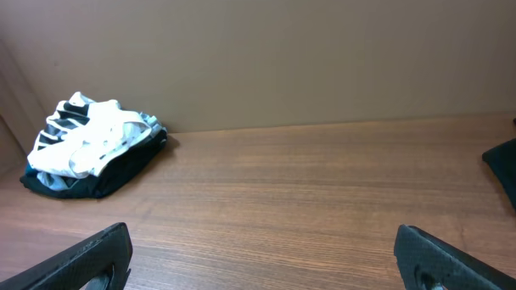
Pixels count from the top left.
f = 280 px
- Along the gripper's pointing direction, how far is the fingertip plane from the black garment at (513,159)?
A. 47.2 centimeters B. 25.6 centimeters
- B
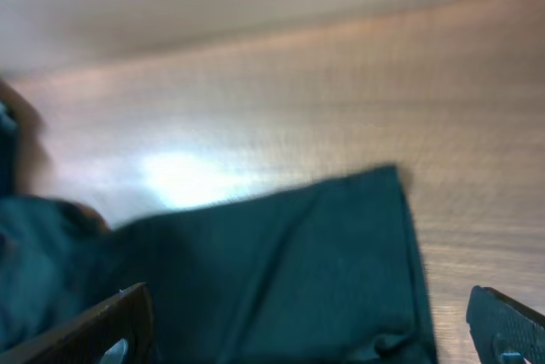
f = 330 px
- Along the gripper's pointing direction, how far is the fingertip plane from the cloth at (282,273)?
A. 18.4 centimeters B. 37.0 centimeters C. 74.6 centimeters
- A
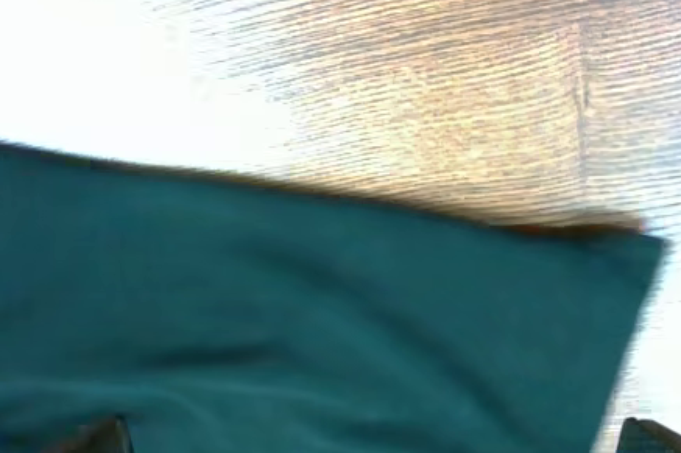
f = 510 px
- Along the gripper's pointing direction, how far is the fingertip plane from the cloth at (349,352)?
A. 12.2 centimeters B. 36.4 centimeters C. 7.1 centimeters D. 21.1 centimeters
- A
